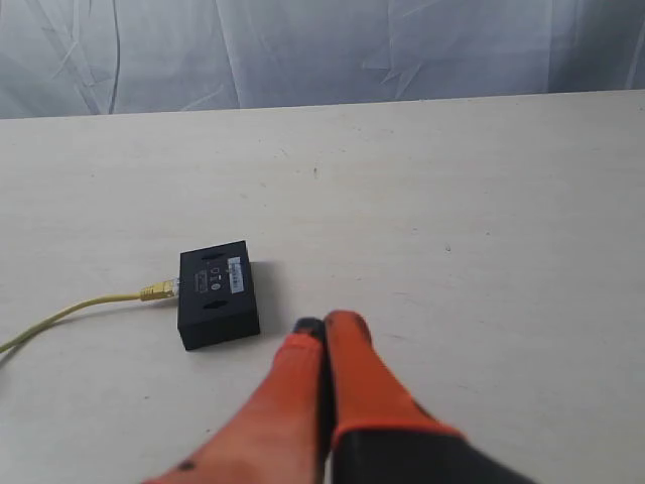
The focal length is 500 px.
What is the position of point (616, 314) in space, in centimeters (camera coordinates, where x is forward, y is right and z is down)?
(34.4, 20.2, 6.4)

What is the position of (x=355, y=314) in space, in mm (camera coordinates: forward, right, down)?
(357, 24, 67)

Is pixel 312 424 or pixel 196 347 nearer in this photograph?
pixel 312 424

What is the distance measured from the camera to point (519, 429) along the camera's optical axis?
0.282 metres

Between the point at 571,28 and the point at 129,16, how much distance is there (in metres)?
0.647

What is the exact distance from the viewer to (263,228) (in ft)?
1.512

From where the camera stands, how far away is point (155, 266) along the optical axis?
16.85 inches

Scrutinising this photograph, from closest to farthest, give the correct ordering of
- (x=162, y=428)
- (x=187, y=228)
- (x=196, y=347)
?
(x=162, y=428) → (x=196, y=347) → (x=187, y=228)

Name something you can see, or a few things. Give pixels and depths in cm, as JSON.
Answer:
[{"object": "box", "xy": [217, 292], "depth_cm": 35.9}]

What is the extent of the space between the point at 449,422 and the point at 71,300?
0.988 ft

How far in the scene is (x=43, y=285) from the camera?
0.419 m

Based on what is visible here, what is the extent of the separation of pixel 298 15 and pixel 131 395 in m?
0.590

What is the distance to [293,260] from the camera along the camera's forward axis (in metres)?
0.419

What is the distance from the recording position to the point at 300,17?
28.93 inches

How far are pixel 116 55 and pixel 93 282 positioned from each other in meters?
0.527

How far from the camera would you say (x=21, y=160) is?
621mm

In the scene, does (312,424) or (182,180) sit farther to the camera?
(182,180)

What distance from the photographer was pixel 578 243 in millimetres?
407
